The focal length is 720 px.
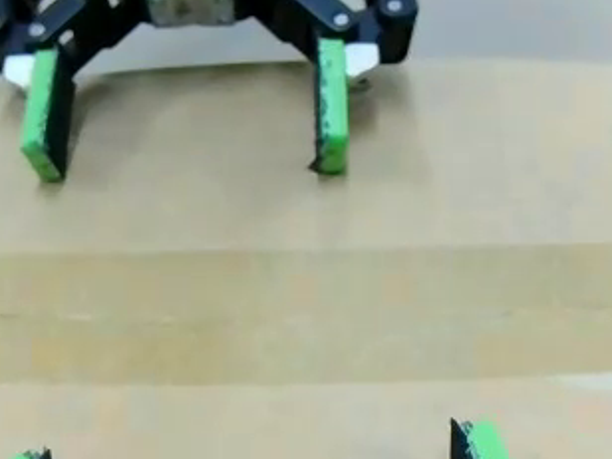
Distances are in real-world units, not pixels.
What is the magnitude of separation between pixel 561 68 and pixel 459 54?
0.703ft

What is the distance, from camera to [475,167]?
0.230 meters

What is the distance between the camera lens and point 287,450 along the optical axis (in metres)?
0.158

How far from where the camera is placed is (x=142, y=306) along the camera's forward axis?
0.190 metres

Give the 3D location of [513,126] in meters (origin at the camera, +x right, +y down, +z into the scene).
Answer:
(0.073, -0.037, 0.246)

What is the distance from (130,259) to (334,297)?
5.9cm

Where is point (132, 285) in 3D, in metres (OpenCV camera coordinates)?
(-0.048, 0.015, 0.196)

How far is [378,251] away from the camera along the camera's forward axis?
204mm

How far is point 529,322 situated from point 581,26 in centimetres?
40.8

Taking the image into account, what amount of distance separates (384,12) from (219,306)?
0.110 meters

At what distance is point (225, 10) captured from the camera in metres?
0.244

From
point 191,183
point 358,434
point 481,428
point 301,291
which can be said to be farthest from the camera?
point 191,183

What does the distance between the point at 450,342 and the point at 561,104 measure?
122mm

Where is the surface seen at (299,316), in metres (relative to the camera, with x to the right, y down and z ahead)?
(-0.002, 0.023, 0.187)

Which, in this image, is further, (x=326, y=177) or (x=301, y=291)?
(x=326, y=177)

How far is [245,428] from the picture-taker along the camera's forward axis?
162mm

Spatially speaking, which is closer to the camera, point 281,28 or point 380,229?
point 380,229

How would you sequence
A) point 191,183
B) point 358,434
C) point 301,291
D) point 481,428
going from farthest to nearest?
1. point 191,183
2. point 301,291
3. point 358,434
4. point 481,428

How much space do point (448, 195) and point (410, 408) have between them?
78 millimetres

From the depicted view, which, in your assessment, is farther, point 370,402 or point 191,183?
point 191,183

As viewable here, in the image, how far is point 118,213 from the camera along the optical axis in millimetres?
217

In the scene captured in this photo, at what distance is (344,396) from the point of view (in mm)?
168

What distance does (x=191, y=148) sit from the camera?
24.0 cm
